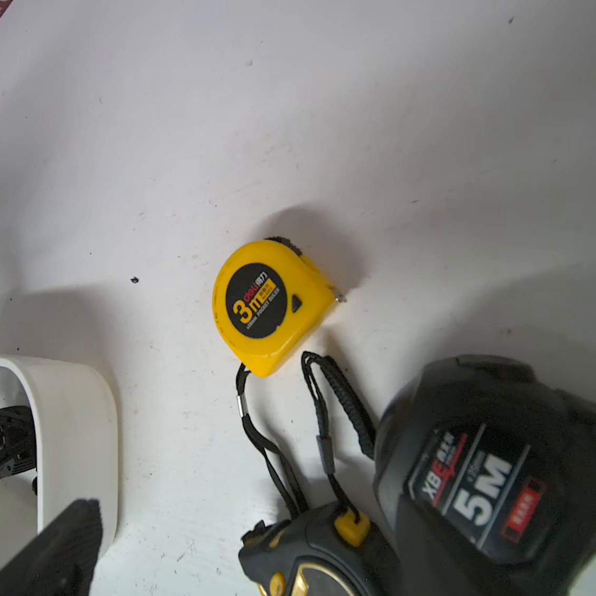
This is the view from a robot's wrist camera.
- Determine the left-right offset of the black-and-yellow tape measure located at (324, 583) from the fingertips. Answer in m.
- 0.032 m to the right
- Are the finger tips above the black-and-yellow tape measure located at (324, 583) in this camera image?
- Yes
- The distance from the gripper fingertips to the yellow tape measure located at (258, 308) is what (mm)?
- Approximately 96 mm
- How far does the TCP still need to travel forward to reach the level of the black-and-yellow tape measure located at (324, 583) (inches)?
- Approximately 0.9 in
